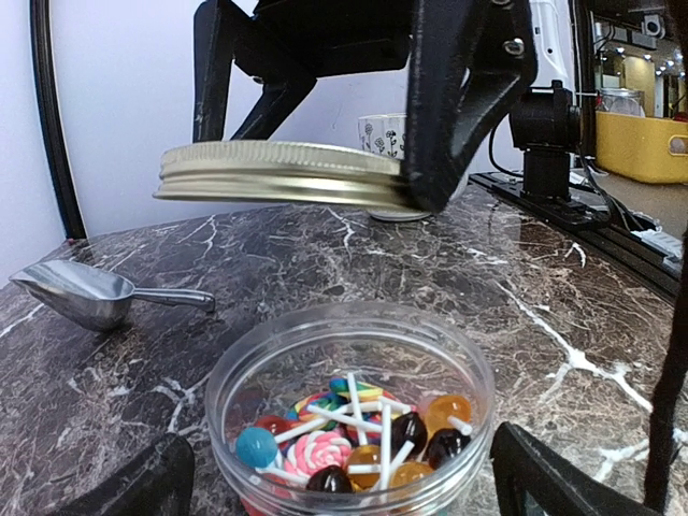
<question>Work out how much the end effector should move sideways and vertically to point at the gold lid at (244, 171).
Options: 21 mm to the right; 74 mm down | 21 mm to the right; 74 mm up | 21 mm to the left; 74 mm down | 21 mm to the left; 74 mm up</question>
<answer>21 mm to the left; 74 mm up</answer>
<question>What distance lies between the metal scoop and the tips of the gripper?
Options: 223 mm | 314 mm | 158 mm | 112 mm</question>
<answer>223 mm</answer>
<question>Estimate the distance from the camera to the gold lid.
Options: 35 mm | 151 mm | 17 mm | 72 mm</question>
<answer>72 mm</answer>
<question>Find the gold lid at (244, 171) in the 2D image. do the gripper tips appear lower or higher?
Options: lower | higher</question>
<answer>lower</answer>
